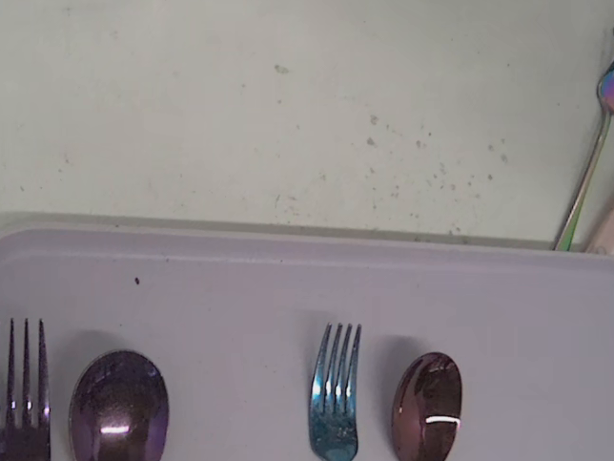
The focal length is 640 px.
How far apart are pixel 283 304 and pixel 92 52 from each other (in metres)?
0.14

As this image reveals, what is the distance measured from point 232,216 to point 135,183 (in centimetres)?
4.8

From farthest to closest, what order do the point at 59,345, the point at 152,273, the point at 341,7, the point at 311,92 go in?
the point at 341,7, the point at 311,92, the point at 152,273, the point at 59,345

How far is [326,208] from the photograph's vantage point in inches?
13.15

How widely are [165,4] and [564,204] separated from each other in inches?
10.34

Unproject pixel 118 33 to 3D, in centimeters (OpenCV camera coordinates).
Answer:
(-9.0, -8.6, 30.1)

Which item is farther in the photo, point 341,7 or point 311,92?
point 341,7

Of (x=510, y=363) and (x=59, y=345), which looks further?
(x=510, y=363)

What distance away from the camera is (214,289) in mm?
285

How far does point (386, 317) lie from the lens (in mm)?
330

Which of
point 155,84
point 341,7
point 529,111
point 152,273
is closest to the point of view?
point 152,273

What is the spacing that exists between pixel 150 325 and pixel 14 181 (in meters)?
0.08

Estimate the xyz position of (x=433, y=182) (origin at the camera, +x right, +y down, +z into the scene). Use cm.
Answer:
(6.4, -2.2, 38.0)

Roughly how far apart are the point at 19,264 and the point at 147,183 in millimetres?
69

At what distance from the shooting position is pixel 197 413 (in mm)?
261

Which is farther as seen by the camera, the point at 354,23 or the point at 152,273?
the point at 354,23

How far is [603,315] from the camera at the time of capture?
1.376 ft

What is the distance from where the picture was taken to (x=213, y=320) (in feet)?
0.92

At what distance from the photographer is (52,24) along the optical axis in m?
0.28

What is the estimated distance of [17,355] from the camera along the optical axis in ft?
0.74

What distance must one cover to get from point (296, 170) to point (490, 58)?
0.554ft

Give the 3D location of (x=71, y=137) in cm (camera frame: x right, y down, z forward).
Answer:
(-10.3, -3.8, 27.1)

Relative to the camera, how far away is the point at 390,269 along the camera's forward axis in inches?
13.50
